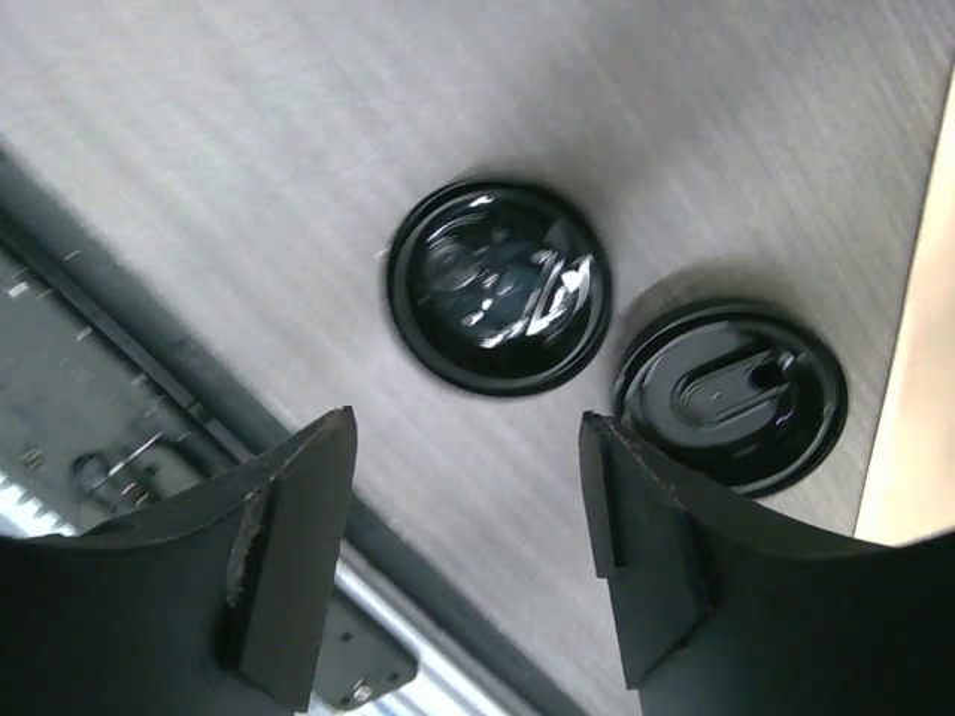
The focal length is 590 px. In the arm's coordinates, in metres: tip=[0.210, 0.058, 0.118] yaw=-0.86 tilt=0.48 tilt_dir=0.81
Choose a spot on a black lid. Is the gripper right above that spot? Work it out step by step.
Black lid: pixel (724, 384)
Where the gripper would land: (485, 308)
Offset right in the picture: about 0.100 m
Offset up in the picture: about -0.028 m
Picture right, in the arm's axes = (cos(yaw), sin(yaw)) = (cos(-0.86), sin(-0.86)) = (0.652, -0.758)
Picture up, in the arm's axes = (-sin(yaw), cos(yaw)) = (0.758, 0.652)
Move = offset right * picture right + offset up * picture up = 0.100 * (0.652, -0.758) + (-0.028) * (0.758, 0.652) = (0.044, -0.094) m
New position = tip + move = (0.210, 0.058) + (0.044, -0.094) = (0.254, -0.036) m
Distance to move = sqrt(0.044^2 + (-0.094)^2) = 0.104 m
Lined up (within 0.02 m)? 0.104 >= 0.02, so no
